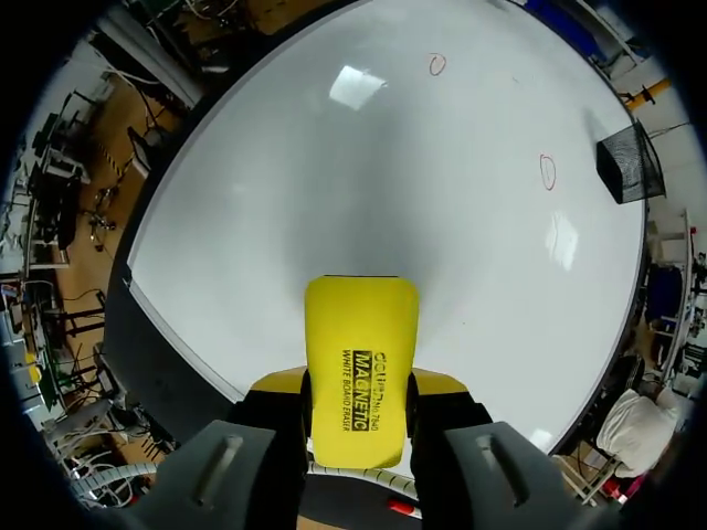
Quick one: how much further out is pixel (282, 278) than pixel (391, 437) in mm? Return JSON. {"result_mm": 76}
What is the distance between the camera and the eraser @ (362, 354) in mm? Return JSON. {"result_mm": 87}
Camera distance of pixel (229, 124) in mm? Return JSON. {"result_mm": 161}
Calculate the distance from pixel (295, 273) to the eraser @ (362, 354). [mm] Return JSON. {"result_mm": 94}
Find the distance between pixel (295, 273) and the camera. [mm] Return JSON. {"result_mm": 162}
